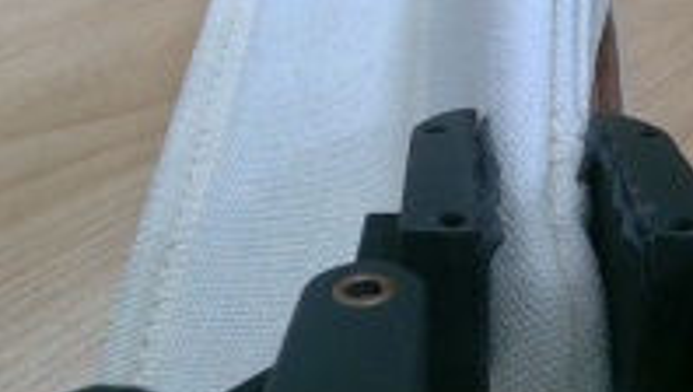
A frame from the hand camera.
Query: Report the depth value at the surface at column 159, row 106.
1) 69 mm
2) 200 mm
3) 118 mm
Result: 2) 200 mm
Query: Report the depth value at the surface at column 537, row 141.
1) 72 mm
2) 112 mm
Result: 2) 112 mm
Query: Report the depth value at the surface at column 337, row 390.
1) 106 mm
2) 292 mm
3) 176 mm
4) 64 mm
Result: 4) 64 mm
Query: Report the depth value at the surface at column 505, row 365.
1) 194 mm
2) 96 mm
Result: 2) 96 mm
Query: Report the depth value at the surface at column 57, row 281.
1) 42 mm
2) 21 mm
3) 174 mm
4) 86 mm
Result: 3) 174 mm
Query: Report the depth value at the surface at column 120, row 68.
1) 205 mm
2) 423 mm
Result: 1) 205 mm
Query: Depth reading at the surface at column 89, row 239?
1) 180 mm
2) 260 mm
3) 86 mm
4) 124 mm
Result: 1) 180 mm
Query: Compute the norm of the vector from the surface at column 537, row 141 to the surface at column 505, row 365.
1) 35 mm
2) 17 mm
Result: 1) 35 mm
